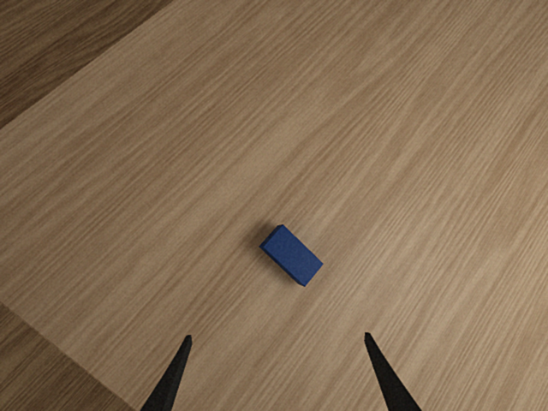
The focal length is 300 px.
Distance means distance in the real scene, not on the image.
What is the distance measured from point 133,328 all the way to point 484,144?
1.538 ft

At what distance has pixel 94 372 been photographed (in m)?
0.261

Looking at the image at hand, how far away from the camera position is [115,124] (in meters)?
0.289

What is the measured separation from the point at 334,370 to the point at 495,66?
0.456 metres

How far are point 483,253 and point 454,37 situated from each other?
291mm

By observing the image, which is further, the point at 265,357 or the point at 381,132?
the point at 381,132

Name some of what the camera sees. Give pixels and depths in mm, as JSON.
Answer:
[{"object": "block", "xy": [291, 255], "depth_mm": 295}]

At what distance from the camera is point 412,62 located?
38.7cm

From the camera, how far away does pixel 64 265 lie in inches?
10.45

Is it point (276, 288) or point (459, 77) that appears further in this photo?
point (459, 77)

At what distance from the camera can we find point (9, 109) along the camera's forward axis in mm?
897

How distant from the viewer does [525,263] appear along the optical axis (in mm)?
394

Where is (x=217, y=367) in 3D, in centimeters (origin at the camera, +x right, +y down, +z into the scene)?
(-5.3, 15.4, 28.6)

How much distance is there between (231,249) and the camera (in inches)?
11.92

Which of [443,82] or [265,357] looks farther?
[443,82]

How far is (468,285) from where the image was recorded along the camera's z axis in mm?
368

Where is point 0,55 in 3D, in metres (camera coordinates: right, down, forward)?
(-0.825, -0.453, 0.908)

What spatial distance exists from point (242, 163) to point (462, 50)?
0.349 metres
